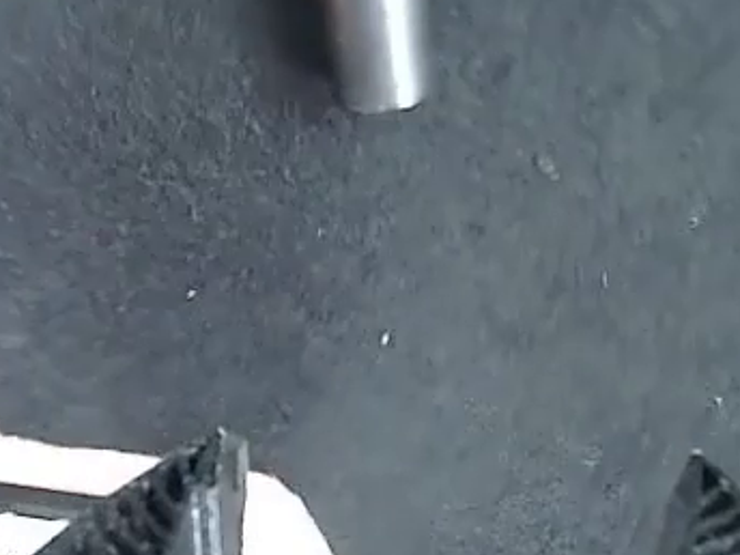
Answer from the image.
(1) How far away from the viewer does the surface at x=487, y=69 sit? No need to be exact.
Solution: Approximately 18 cm.
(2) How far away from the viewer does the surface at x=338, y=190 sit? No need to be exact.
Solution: Approximately 19 cm.
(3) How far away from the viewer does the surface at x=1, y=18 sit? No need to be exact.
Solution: Approximately 17 cm.
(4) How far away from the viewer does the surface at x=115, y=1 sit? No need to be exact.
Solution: Approximately 17 cm.
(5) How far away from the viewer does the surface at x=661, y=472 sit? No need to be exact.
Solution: Approximately 22 cm.
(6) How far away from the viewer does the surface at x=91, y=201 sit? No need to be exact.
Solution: Approximately 19 cm.
